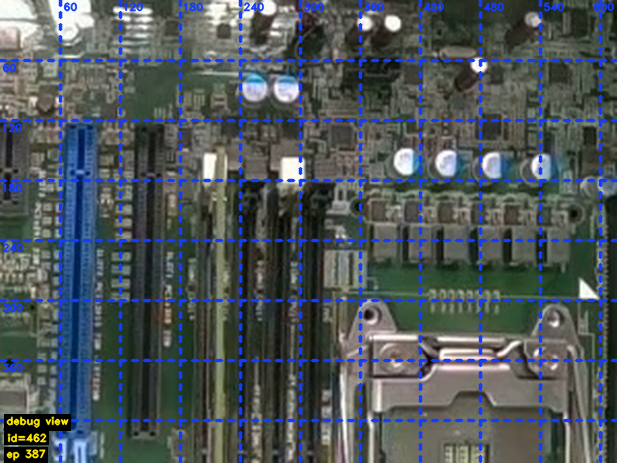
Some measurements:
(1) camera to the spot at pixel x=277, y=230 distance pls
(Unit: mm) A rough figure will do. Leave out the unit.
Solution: 243
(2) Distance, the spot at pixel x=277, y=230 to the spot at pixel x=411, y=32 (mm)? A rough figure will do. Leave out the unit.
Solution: 75
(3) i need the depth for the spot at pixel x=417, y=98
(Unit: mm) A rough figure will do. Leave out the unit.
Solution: 259
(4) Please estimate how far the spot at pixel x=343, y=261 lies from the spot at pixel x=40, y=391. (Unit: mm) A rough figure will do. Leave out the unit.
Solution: 98
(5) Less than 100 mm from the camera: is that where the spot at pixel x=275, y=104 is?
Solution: No
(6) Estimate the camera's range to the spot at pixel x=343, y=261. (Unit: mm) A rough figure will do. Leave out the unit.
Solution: 248
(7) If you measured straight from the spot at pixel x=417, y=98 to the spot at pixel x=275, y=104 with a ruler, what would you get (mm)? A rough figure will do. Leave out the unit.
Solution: 44
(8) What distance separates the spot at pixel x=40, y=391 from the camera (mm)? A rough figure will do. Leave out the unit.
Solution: 228
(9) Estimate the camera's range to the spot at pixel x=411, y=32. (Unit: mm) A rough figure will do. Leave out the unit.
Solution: 261
